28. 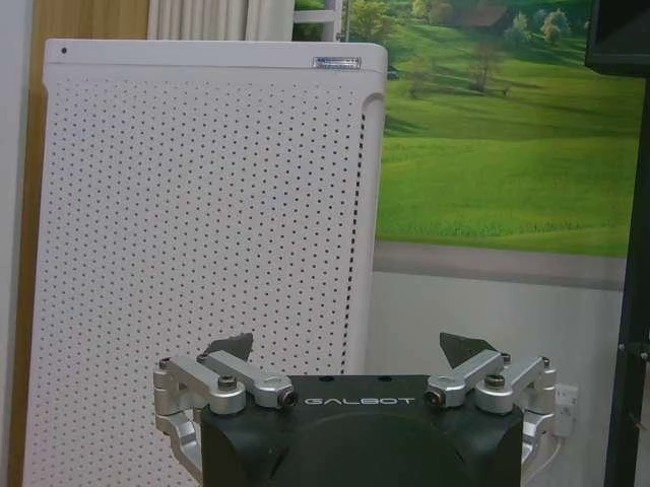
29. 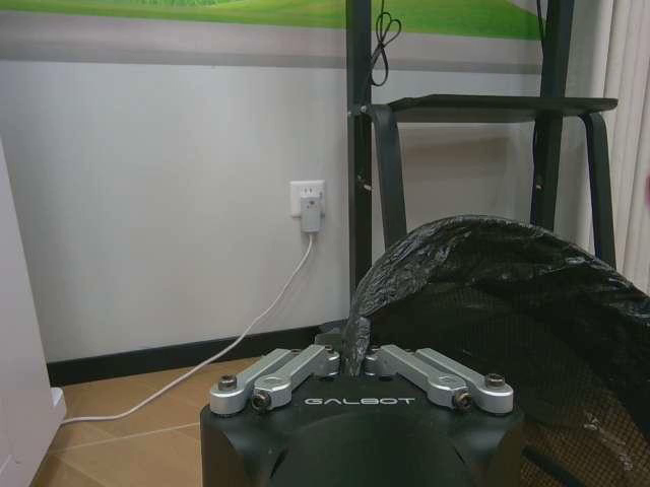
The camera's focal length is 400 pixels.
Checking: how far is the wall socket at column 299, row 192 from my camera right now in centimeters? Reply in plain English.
The depth of the wall socket at column 299, row 192 is 95.8 cm.

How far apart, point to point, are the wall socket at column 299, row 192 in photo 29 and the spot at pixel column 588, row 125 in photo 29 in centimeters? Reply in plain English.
As the crow flies, the wall socket at column 299, row 192 in photo 29 to the spot at pixel column 588, row 125 in photo 29 is 66.8 cm.

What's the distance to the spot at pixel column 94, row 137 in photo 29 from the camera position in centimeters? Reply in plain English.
The spot at pixel column 94, row 137 in photo 29 lies at roughly 82.5 cm from the camera.

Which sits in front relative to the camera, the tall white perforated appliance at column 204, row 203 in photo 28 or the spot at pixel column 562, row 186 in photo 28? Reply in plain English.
Looking at the tall white perforated appliance at column 204, row 203 in photo 28 and the spot at pixel column 562, row 186 in photo 28, the camera sits closer to the tall white perforated appliance at column 204, row 203 in photo 28.

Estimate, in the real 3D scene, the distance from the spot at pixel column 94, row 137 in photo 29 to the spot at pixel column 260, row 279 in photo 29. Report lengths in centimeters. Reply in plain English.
The spot at pixel column 260, row 279 in photo 29 lies at a distance from the spot at pixel column 94, row 137 in photo 29 of about 47.1 cm.

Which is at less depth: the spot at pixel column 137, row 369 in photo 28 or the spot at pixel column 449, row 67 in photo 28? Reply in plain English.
Of the spot at pixel column 137, row 369 in photo 28 and the spot at pixel column 449, row 67 in photo 28, the shallower in depth is the spot at pixel column 137, row 369 in photo 28.

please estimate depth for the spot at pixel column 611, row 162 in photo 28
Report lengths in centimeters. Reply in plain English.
The distance between the lens and the spot at pixel column 611, row 162 in photo 28 is 100.5 cm.

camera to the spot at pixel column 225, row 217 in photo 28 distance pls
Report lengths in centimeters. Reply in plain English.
By my estimate, the spot at pixel column 225, row 217 in photo 28 is 60.9 cm from the camera.

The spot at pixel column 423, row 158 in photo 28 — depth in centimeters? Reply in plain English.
The depth at the spot at pixel column 423, row 158 in photo 28 is 108.2 cm.

